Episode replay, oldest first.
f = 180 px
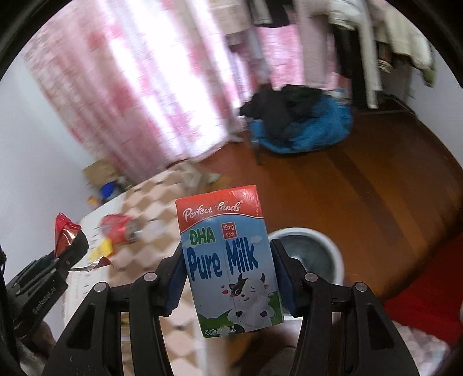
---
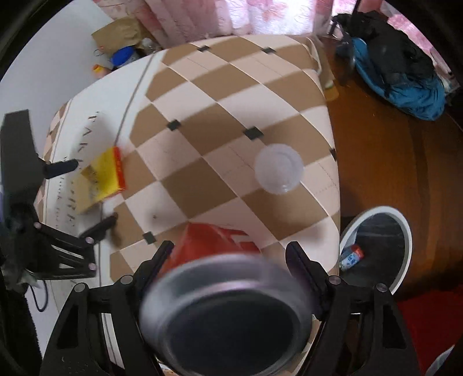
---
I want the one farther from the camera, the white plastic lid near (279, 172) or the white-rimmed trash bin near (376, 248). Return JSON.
{"answer": "white-rimmed trash bin"}

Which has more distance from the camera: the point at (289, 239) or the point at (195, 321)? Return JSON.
{"answer": "point at (289, 239)"}

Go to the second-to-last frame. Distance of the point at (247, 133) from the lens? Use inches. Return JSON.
{"answer_in": 45.3}

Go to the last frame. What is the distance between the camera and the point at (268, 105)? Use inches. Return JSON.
{"answer_in": 5.9}

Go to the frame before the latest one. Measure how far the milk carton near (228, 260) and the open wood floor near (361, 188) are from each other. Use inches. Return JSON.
{"answer_in": 34.9}

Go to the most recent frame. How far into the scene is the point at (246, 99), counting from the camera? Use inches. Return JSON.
{"answer_in": 6.0}

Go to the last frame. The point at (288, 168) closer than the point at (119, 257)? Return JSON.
{"answer": true}

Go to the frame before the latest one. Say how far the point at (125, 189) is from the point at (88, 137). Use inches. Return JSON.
{"answer_in": 17.9}

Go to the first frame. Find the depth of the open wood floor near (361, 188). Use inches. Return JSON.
{"answer_in": 27.3}

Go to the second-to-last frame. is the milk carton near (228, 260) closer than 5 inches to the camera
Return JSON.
{"answer": true}

